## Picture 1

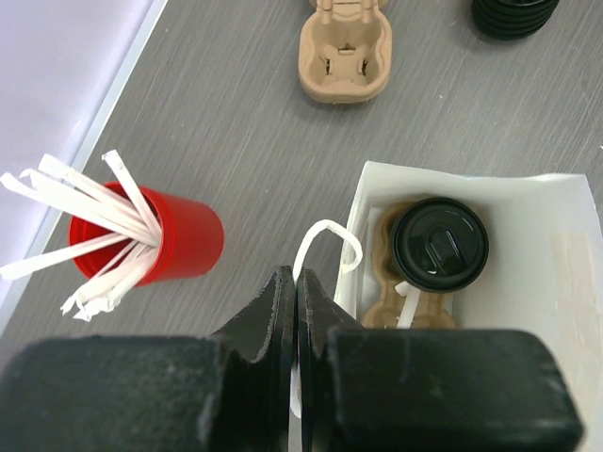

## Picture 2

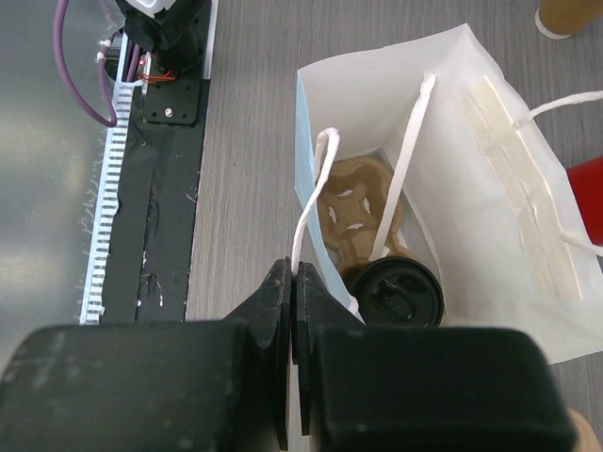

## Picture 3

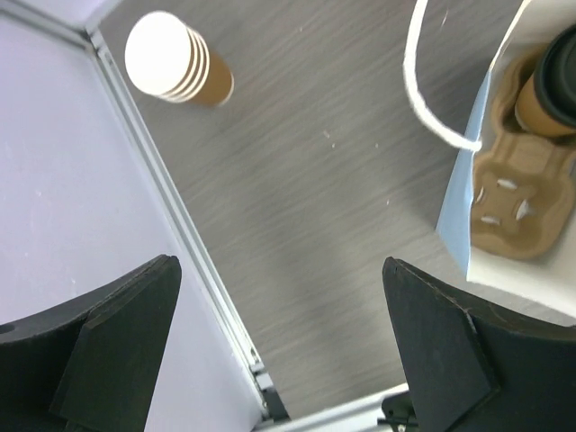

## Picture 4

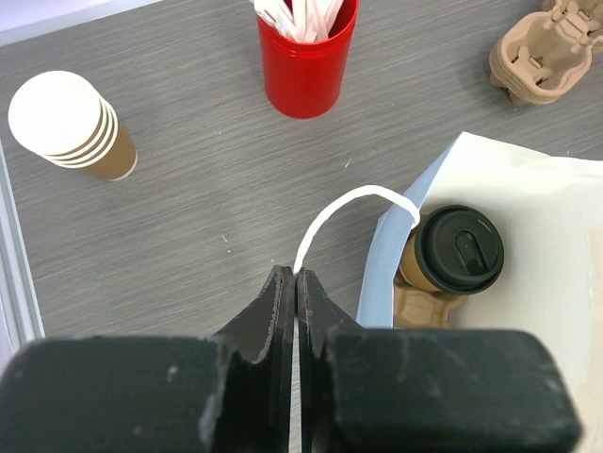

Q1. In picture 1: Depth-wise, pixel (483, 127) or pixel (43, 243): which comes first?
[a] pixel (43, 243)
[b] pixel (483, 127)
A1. b

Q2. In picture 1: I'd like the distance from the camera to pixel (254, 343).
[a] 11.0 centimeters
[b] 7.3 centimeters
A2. b

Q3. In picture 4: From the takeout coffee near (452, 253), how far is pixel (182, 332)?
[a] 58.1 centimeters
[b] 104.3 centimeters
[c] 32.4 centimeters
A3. c

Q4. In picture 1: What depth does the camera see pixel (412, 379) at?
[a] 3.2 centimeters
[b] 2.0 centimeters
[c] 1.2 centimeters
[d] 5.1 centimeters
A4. a

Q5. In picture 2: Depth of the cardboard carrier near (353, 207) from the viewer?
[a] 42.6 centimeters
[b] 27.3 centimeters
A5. a

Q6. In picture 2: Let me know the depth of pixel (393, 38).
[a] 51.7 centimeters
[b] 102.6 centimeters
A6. a

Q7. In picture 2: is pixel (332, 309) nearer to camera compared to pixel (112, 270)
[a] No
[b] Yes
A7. b

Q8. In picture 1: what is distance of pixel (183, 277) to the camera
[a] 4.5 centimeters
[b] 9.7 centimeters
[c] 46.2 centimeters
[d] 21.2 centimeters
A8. c

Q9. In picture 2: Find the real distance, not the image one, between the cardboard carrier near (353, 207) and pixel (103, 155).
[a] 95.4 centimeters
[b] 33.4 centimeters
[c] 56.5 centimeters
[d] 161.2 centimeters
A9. b

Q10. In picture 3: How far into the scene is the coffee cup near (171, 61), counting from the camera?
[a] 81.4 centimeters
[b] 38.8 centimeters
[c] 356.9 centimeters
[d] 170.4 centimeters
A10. b

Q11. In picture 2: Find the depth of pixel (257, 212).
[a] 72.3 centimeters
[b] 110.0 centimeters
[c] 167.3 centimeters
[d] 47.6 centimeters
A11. d

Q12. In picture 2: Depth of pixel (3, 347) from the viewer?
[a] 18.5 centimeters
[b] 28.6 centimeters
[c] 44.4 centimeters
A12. c

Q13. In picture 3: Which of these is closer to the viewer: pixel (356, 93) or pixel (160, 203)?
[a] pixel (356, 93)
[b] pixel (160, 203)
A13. a

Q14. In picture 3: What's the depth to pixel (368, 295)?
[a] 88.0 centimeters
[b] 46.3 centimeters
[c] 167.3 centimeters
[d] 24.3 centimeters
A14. b

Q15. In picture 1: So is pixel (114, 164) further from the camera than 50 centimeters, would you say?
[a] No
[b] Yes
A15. a

